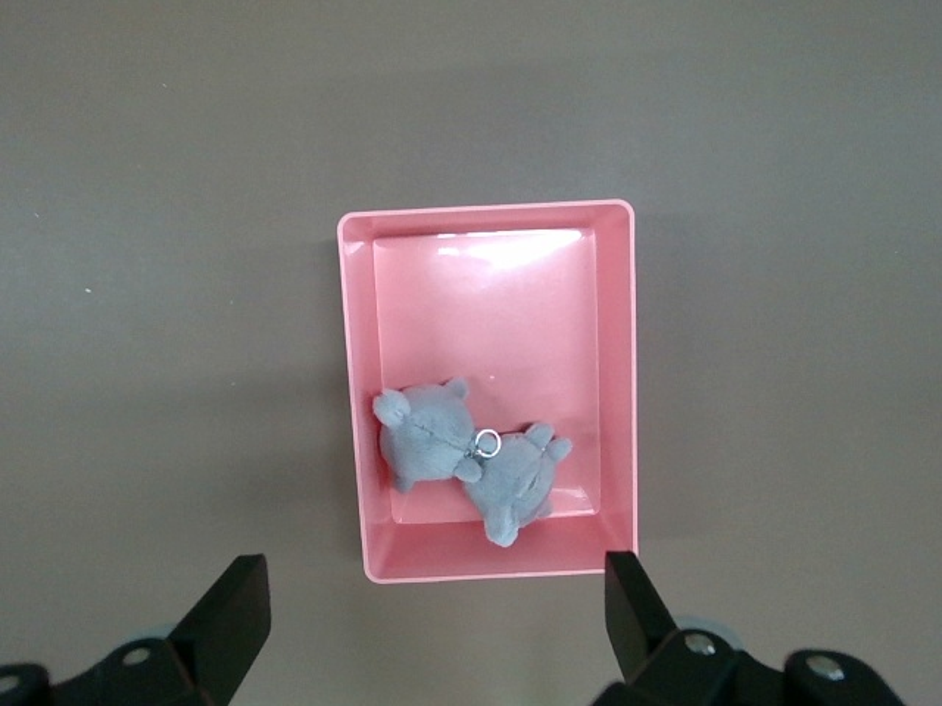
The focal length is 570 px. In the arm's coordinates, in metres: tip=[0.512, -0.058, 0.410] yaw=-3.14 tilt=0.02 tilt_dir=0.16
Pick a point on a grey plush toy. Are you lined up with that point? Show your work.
Grey plush toy: pixel (511, 491)
Spot straight below the gripper: (468, 365)
Gap right in the picture ≈ 0.039 m
Gap up in the picture ≈ -0.108 m
Picture right, in the arm's axes = (cos(yaw), sin(yaw)) = (cos(-3.14), sin(-3.14)) = (-1.000, -0.002)
Picture up, in the arm's axes = (-sin(yaw), cos(yaw)) = (0.002, -1.000)
Move = gap right × picture right + gap up × picture up = 0.039 × (-1.000, -0.002) + (-0.108) × (0.002, -1.000) = (-0.039, 0.108) m
Goal = tip + move = (0.512, -0.058) + (-0.039, 0.108) = (0.473, 0.050) m
Length of the move = √((-0.039)² + 0.108²) = 0.115 m
Lined up (within 0.02 m)? 0.115 ≥ 0.02, so no
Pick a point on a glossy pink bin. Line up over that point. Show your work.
Glossy pink bin: pixel (508, 297)
Spot straight below the gripper: (468, 365)
Gap right in the picture ≈ 0.040 m
Gap up in the picture ≈ 0.067 m
Picture right, in the arm's axes = (cos(yaw), sin(yaw)) = (cos(-3.14), sin(-3.14)) = (-1.000, -0.002)
Picture up, in the arm's axes = (-sin(yaw), cos(yaw)) = (0.002, -1.000)
Move = gap right × picture right + gap up × picture up = 0.040 × (-1.000, -0.002) + 0.067 × (0.002, -1.000) = (-0.040, -0.067) m
Goal = tip + move = (0.512, -0.058) + (-0.040, -0.067) = (0.472, -0.125) m
Length of the move = √((-0.040)² + (-0.067)²) = 0.078 m
Lined up before moving (within 0.02 m)? 0.078 ≥ 0.02, so no
